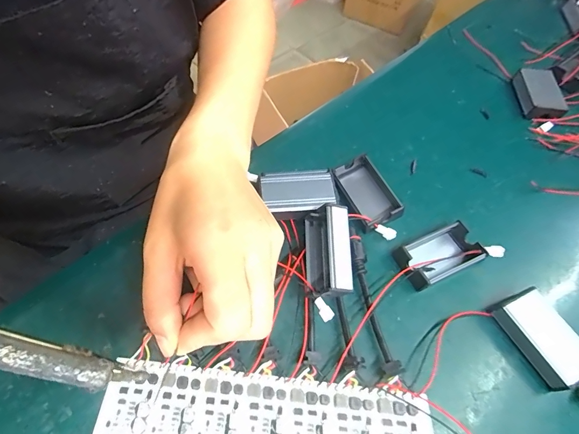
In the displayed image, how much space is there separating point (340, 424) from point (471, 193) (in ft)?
0.654

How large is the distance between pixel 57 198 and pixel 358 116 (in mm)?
261

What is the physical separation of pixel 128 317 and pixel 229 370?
0.071 m

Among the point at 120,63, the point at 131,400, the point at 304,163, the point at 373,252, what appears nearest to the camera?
the point at 131,400

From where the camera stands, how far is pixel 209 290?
159 millimetres

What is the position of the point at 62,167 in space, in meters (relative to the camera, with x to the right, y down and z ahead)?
(-0.175, -0.038, 0.254)

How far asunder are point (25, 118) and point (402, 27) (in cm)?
177.7

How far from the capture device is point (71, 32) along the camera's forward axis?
165 millimetres

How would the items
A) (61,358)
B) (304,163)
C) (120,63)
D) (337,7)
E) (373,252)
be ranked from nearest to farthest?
(61,358) < (120,63) < (373,252) < (304,163) < (337,7)

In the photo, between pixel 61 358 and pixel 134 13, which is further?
pixel 134 13

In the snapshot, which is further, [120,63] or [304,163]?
[304,163]

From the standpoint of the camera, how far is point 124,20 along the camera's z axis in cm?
18.2

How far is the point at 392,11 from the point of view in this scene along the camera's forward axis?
1.608 meters

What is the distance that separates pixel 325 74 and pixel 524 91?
0.923 m

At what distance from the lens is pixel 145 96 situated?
0.808 feet

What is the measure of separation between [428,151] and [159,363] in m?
0.260

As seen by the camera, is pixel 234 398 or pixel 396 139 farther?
pixel 396 139

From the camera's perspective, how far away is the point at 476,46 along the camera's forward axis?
39.7cm

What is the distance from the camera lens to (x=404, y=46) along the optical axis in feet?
5.540

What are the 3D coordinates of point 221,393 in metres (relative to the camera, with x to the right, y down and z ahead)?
(-0.038, 0.097, 0.191)

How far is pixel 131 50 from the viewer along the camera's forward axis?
199mm

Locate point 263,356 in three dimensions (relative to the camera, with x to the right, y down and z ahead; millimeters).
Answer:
(-16, 79, 200)

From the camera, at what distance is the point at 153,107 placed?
0.263 m
